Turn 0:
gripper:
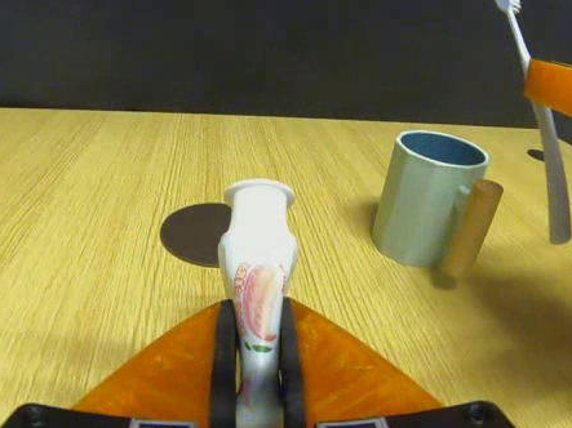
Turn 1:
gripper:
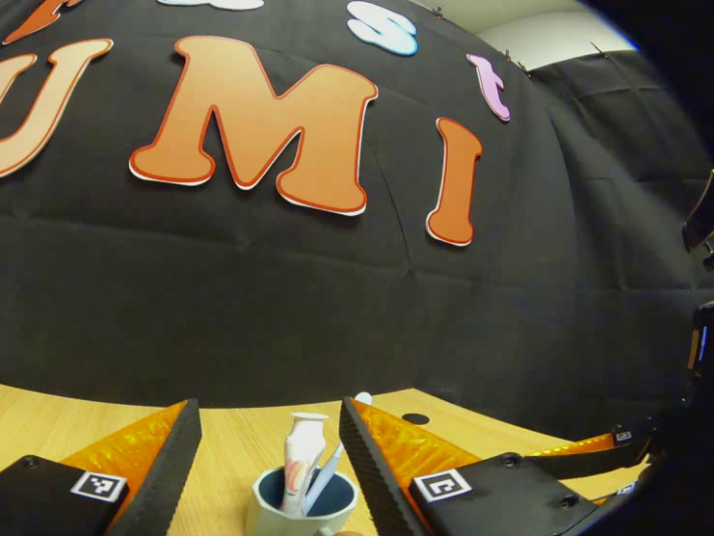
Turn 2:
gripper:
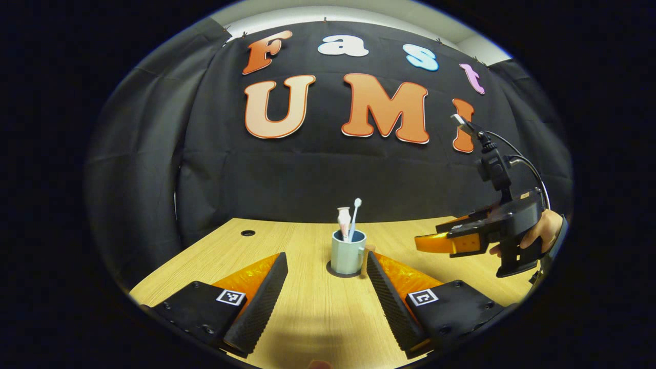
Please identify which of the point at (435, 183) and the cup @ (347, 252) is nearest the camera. the cup @ (347, 252)
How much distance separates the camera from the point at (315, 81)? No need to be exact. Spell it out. fifty-five centimetres
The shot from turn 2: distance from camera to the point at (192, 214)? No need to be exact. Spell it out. fifty-two centimetres
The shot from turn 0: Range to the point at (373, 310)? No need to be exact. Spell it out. thirty-one centimetres
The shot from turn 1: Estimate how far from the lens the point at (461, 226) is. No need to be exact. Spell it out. seventy-five centimetres
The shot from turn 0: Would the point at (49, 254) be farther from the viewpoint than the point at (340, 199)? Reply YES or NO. NO
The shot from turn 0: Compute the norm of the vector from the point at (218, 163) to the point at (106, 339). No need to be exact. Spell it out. thirty-one centimetres
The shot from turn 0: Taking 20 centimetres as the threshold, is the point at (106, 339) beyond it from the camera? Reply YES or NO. YES
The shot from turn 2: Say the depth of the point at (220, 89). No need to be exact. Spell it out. fifty-one centimetres
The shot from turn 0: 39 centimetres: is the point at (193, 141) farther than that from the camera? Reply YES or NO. YES
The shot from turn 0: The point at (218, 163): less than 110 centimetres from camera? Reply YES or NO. YES
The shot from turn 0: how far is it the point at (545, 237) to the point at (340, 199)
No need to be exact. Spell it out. twenty-five centimetres
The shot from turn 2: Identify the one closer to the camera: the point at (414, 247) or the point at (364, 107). the point at (414, 247)
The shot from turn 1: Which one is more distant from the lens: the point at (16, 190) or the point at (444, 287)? the point at (444, 287)
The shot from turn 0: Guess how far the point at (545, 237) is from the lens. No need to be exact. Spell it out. forty-one centimetres
